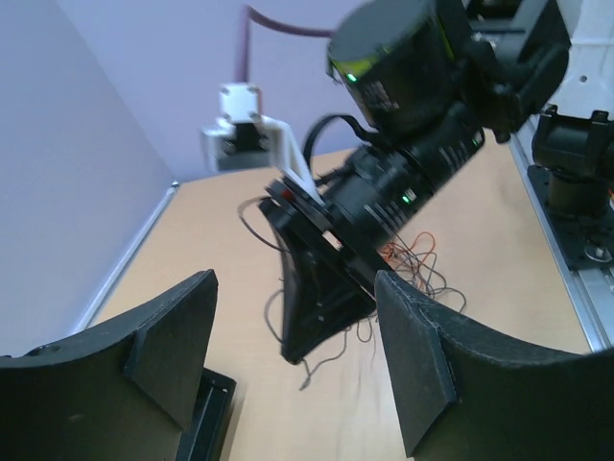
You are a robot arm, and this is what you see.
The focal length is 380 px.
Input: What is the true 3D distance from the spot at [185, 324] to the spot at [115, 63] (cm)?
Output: 82.6 cm
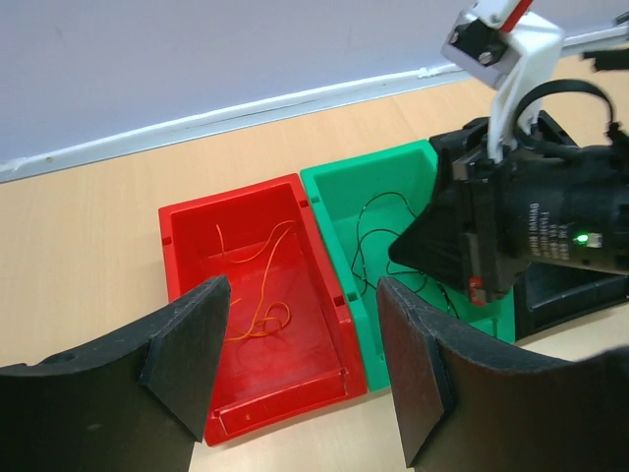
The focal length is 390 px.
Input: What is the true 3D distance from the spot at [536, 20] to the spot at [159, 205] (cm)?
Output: 36.4 cm
